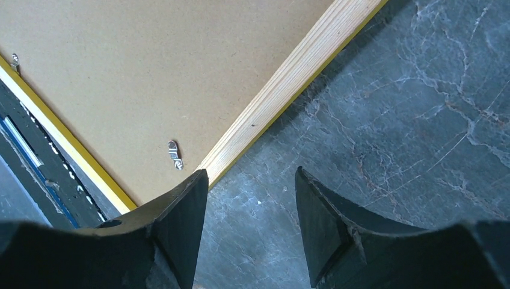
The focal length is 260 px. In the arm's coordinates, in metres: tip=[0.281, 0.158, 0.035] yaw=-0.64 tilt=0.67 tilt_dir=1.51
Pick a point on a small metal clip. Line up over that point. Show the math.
Small metal clip: at (172, 144)
Where the gripper would land: (268, 156)
Offset right in the image ≈ -0.076 m
Offset up in the image ≈ 0.000 m
Image right, in the arm's axes = (cos(yaw), sin(yaw)) = (cos(-0.64), sin(-0.64)) = (0.802, -0.597)
Image up, in the arm's axes = (-sin(yaw), cos(yaw)) = (0.597, 0.802)
Move = offset right × image right + offset up × image up = -0.076 × (0.802, -0.597) + 0.000 × (0.597, 0.802) = (-0.061, 0.045) m
New position = tip + move = (0.281, 0.158) + (-0.061, 0.045) = (0.220, 0.203) m
Distance to move = √((-0.061)² + 0.045²) = 0.076 m
Lined up before the move (within 0.02 m)? 0.076 ≥ 0.02, so no
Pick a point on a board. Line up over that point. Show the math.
Board: at (147, 73)
Where the gripper would land: (268, 156)
Offset right in the image ≈ -0.091 m
Offset up in the image ≈ 0.052 m
Image right, in the arm's axes = (cos(yaw), sin(yaw)) = (cos(-0.64), sin(-0.64)) = (0.802, -0.597)
Image up, in the arm's axes = (-sin(yaw), cos(yaw)) = (0.597, 0.802)
Move = offset right × image right + offset up × image up = -0.091 × (0.802, -0.597) + 0.052 × (0.597, 0.802) = (-0.042, 0.096) m
New position = tip + move = (0.281, 0.158) + (-0.042, 0.096) = (0.239, 0.254) m
Distance to move = √((-0.042)² + 0.096²) = 0.105 m
Lined up before the move (within 0.02 m)? 0.105 ≥ 0.02, so no
